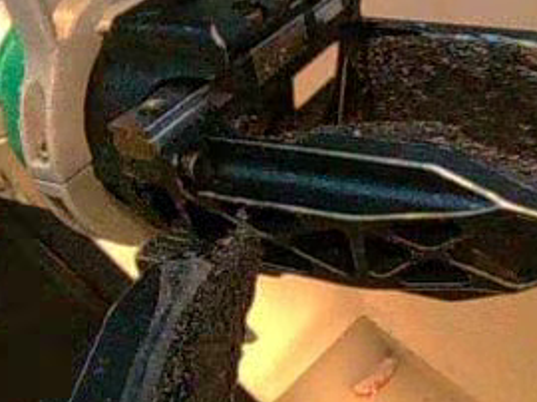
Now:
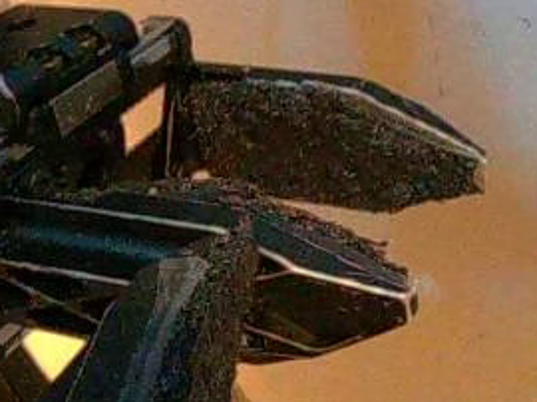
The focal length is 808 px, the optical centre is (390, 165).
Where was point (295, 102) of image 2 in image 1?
moved
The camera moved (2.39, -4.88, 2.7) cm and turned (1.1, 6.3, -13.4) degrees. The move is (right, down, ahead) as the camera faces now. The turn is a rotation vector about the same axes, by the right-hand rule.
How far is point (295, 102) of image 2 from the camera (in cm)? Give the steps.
Match in image 1: it moved, so can't triangulate
Estimated depth ≈ 16.7 cm
